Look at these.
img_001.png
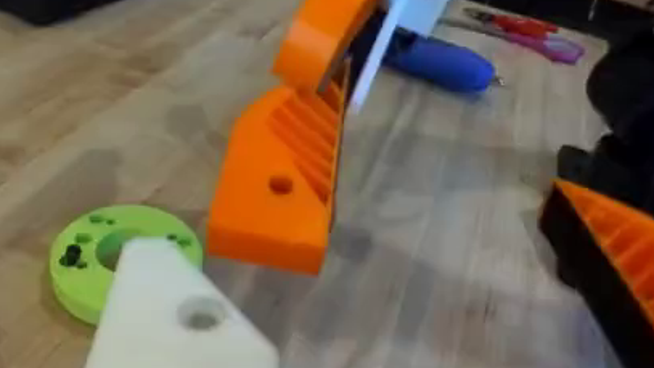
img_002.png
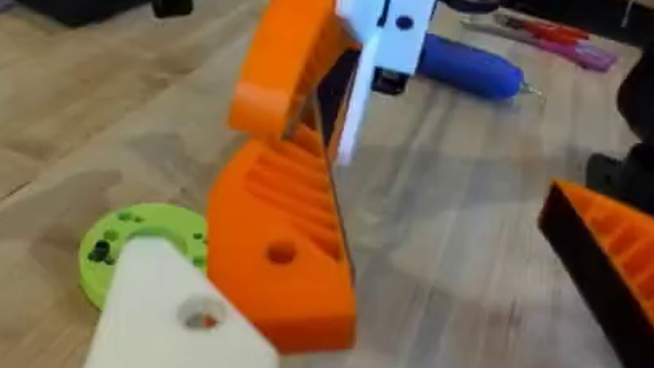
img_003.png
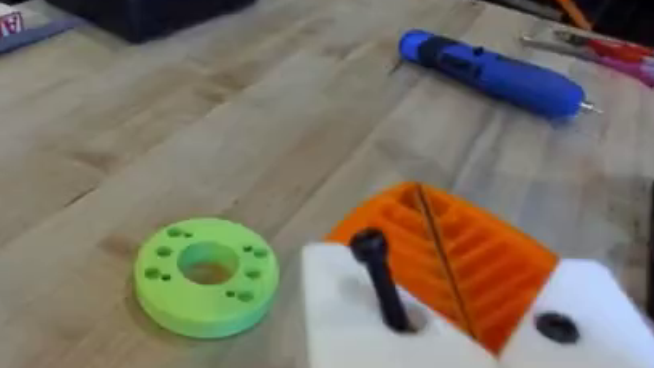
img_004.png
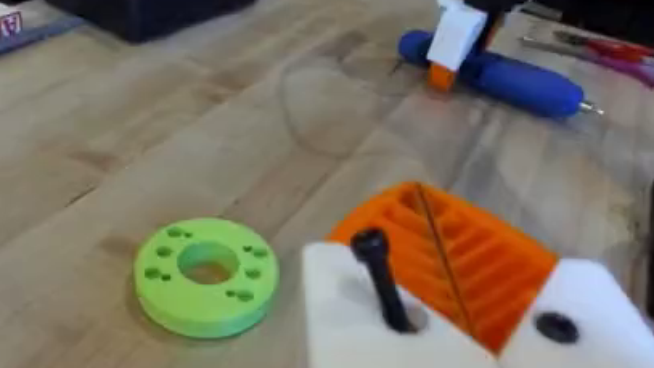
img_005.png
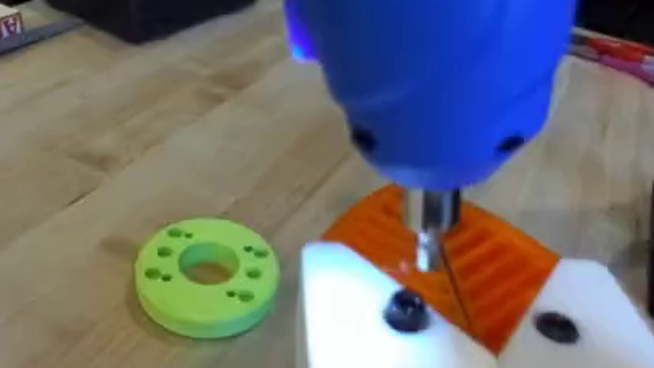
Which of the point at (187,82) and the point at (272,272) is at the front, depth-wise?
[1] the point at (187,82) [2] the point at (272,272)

2

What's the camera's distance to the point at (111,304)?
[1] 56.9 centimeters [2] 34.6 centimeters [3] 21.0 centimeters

2

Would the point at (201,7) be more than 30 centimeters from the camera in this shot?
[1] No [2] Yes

2

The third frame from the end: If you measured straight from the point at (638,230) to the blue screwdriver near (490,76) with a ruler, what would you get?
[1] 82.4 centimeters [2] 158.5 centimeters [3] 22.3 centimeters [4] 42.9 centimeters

3

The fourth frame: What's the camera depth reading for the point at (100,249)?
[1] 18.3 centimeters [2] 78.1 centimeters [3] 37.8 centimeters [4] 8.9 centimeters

3

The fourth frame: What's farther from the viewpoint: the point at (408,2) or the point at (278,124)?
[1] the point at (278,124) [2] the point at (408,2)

2

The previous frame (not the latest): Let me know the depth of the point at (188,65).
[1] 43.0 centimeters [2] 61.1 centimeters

2

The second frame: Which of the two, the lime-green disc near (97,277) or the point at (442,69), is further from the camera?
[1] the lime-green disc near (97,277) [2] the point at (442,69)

2

